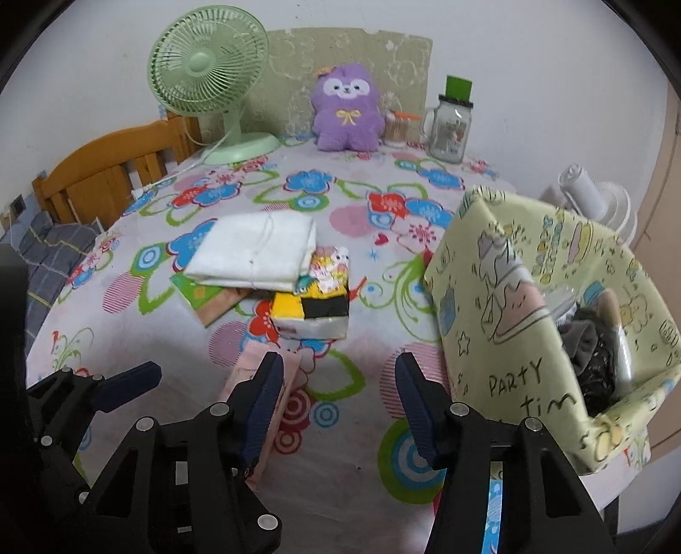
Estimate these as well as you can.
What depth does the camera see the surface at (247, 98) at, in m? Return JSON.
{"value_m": 0.478}

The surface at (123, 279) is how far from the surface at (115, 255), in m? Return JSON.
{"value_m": 0.070}

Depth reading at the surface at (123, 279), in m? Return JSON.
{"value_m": 0.218}

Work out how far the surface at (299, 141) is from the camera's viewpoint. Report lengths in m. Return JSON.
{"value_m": 0.517}

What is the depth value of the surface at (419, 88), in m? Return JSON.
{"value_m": 0.454}

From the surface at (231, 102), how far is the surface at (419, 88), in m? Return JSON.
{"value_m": 0.418}

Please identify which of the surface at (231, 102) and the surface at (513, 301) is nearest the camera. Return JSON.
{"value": "surface at (513, 301)"}

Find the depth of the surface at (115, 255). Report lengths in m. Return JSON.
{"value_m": 0.246}

